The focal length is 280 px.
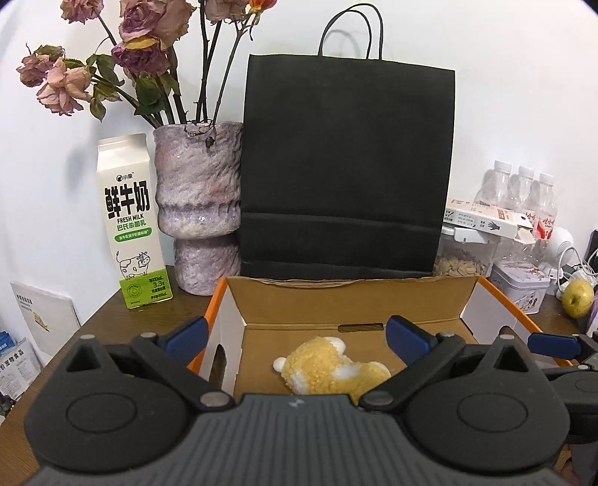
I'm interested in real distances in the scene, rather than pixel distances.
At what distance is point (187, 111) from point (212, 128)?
155 mm

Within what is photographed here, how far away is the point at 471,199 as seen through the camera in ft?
1.374

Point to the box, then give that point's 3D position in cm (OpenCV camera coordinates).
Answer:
[351,299], at (6.3, 5.9, 31.7)

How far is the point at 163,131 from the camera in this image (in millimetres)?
294

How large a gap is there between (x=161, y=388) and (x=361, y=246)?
310mm

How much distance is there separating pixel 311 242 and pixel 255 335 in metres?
0.132

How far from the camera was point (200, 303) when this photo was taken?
37.4 cm

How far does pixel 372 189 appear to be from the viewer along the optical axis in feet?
1.042

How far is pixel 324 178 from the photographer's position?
0.320 metres

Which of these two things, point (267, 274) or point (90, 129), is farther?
point (90, 129)

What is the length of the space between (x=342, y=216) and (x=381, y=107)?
14.0cm

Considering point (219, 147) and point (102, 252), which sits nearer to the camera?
point (219, 147)

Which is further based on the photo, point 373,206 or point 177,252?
point 177,252

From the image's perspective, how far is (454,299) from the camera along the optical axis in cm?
32.7

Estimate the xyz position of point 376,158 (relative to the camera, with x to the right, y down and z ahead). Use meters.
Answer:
(0.092, -0.105, 0.304)

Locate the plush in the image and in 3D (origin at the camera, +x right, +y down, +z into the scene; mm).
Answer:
(331,370), at (26, 95, 203)

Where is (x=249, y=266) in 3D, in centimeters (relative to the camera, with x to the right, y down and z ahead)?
(-6.3, 2.3, 36.5)

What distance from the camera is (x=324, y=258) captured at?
0.354m

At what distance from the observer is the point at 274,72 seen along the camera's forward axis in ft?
0.921
